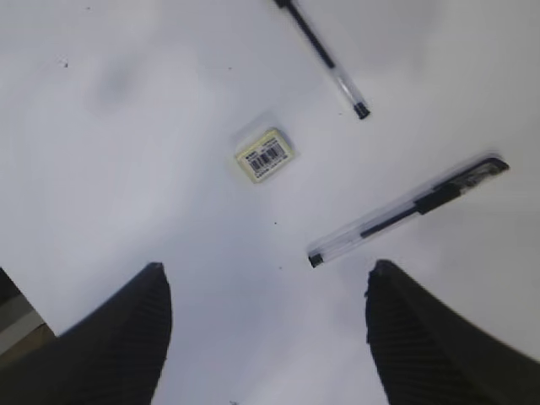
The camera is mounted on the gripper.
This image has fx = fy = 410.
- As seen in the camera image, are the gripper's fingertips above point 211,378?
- Yes.
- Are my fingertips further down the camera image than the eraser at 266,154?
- Yes.
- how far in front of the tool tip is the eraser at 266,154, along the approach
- 141 millimeters.
